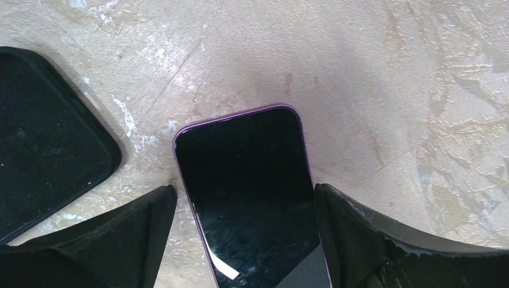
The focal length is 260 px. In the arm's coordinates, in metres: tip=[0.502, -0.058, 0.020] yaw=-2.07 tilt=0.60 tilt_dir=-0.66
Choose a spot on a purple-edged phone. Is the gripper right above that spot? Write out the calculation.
Purple-edged phone: at (240, 150)
Going straight down, the gripper lands at: (244, 188)
Offset right in the picture ≈ -0.002 m
Offset up in the picture ≈ 0.023 m
Picture right, in the arm's axes = (cos(yaw), sin(yaw)) = (cos(-2.07), sin(-2.07)) = (-0.479, -0.878)
Picture up, in the arm's axes = (-sin(yaw), cos(yaw)) = (0.878, -0.479)
Move = offset right * picture right + offset up * picture up = -0.002 * (-0.479, -0.878) + 0.023 * (0.878, -0.479) = (0.021, -0.009) m
Goal = tip + move = (0.502, -0.058) + (0.021, -0.009) = (0.523, -0.067) m
Length of the move = sqrt(0.021^2 + (-0.009)^2) = 0.023 m
Lined up (within 0.02 m)? 0.023 >= 0.02, so no
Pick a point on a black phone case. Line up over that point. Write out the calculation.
Black phone case: at (59, 148)
Going straight down, the gripper lands at: (244, 188)
Offset right in the picture ≈ -0.096 m
Offset up in the picture ≈ 0.026 m
Picture right, in the arm's axes = (cos(yaw), sin(yaw)) = (cos(-2.07), sin(-2.07)) = (-0.479, -0.878)
Picture up, in the arm's axes = (-sin(yaw), cos(yaw)) = (0.878, -0.479)
Move = offset right * picture right + offset up * picture up = -0.096 * (-0.479, -0.878) + 0.026 * (0.878, -0.479) = (0.069, 0.072) m
Goal = tip + move = (0.502, -0.058) + (0.069, 0.072) = (0.571, 0.014) m
Length of the move = sqrt(0.069^2 + 0.072^2) = 0.100 m
Lined up already (within 0.02 m)? 0.100 >= 0.02, so no
